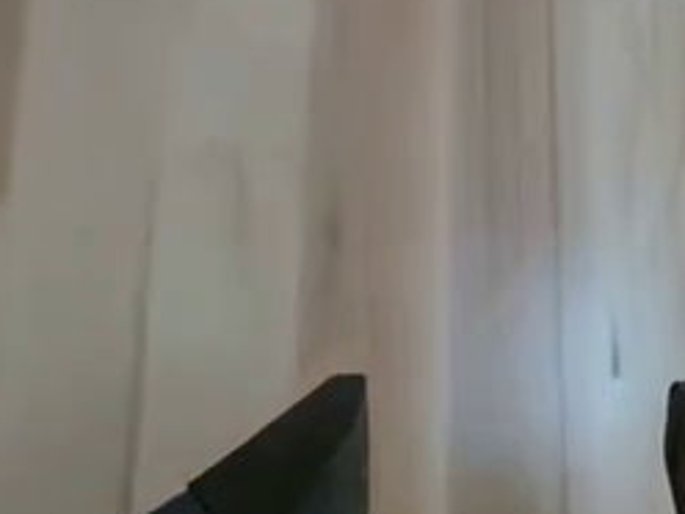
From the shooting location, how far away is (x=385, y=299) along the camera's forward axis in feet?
0.867

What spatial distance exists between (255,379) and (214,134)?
0.075 m

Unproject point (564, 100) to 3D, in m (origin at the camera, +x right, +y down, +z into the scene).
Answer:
(0.070, -0.049, 0.275)

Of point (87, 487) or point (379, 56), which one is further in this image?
point (379, 56)

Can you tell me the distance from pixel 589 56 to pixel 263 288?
0.408 feet

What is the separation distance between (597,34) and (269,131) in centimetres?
10.8

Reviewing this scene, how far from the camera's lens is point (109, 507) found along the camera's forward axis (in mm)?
256

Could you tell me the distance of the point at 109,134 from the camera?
278 mm

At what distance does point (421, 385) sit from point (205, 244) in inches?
2.97

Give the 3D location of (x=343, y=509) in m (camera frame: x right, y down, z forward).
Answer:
(0.000, 0.025, 0.089)

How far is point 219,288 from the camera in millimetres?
267

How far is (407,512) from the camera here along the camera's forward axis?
25.2cm

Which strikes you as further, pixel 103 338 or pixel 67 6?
pixel 67 6

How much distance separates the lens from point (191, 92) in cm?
27.9

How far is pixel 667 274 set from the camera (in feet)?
0.861

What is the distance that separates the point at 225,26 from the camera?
0.930 feet

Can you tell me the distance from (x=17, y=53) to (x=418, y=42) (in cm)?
12.2

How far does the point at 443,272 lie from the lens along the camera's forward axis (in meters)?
0.265

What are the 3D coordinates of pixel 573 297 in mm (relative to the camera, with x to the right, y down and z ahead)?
(69, 12, 262)

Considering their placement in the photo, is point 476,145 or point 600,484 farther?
point 476,145

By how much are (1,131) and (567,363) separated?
0.182 meters
